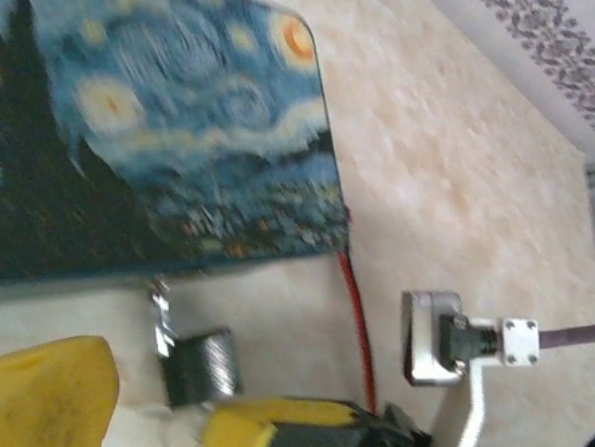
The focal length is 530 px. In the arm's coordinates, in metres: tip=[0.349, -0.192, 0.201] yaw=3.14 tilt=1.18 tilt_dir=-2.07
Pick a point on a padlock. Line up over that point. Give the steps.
Padlock: at (200, 364)
Where the gripper would land: (13, 411)
Gap right in the image ≈ 0.054 m
Gap up in the image ≈ 0.020 m
Image right, in the arm's axes = (cos(yaw), sin(yaw)) = (cos(3.14), sin(3.14)) = (-1.000, 0.002)
Image up, in the arm's axes = (-sin(yaw), cos(yaw)) = (-0.002, -1.000)
Move = gap right × image right + gap up × image up = 0.054 × (-1.000, 0.002) + 0.020 × (-0.002, -1.000) = (-0.054, -0.020) m
Goal = tip + move = (0.349, -0.192) + (-0.054, -0.020) = (0.295, -0.212) m
Length of the move = √((-0.054)² + (-0.020)²) = 0.058 m
Already lined up (within 0.02 m)? 0.058 ≥ 0.02, so no
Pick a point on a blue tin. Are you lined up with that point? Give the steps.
Blue tin: at (129, 118)
Where the gripper would land: (13, 411)
Gap right in the image ≈ -0.014 m (measured in the arm's xy plane; from this camera angle, the point appears right of the landing spot)
Gap up in the image ≈ 0.094 m
Image right, in the arm's axes = (cos(yaw), sin(yaw)) = (cos(3.14), sin(3.14)) = (-1.000, 0.002)
Image up, in the arm's axes = (-sin(yaw), cos(yaw)) = (-0.002, -1.000)
Move = gap right × image right + gap up × image up = -0.014 × (-1.000, 0.002) + 0.094 × (-0.002, -1.000) = (0.014, -0.094) m
Goal = tip + move = (0.349, -0.192) + (0.014, -0.094) = (0.363, -0.286) m
Length of the move = √(0.014² + (-0.094)²) = 0.095 m
Lined up (within 0.02 m)? 0.095 ≥ 0.02, so no
